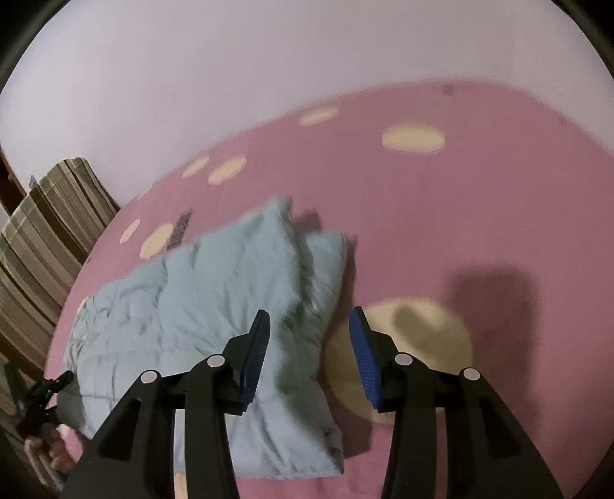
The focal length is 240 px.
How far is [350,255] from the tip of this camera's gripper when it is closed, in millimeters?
83

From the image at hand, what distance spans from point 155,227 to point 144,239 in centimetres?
3.5

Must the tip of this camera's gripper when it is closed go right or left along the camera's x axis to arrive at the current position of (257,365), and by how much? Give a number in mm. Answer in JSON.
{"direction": "left", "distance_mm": 22}

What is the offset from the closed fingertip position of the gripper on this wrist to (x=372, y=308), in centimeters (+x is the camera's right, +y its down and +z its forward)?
(4.2, 0.0, 3.0)

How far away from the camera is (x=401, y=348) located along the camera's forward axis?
0.439ft

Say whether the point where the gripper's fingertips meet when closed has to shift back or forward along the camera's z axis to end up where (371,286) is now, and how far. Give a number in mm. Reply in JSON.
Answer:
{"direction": "forward", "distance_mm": 42}

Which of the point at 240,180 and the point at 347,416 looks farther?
the point at 240,180

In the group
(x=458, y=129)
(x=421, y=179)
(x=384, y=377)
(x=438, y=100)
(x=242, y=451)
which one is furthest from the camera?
(x=438, y=100)

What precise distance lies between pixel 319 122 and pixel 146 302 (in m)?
0.444

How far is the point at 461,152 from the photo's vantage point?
0.768 feet

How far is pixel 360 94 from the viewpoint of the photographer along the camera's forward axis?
486 millimetres

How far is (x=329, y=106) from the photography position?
19.05 inches

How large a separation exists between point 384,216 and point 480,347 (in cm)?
14.3

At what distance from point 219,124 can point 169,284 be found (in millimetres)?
593

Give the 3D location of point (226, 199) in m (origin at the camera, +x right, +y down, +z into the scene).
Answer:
(-0.133, -0.091, 0.345)

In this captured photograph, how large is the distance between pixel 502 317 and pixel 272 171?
350 millimetres

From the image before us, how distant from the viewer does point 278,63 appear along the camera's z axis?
0.473 m

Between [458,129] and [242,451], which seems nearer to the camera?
[242,451]

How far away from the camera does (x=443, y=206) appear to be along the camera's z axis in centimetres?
19.2

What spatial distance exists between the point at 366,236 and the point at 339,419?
14.9 centimetres

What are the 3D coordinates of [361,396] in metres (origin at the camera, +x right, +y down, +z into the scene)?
(0.031, 0.086, 0.125)

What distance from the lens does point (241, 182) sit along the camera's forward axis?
0.362 metres

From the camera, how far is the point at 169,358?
16.8 cm

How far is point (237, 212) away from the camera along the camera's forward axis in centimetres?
30.6

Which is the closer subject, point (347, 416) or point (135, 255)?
point (347, 416)

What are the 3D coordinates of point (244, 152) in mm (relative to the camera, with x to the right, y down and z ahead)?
(-146, -229, 462)

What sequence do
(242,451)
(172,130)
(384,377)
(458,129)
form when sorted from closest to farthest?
(384,377) → (242,451) → (458,129) → (172,130)
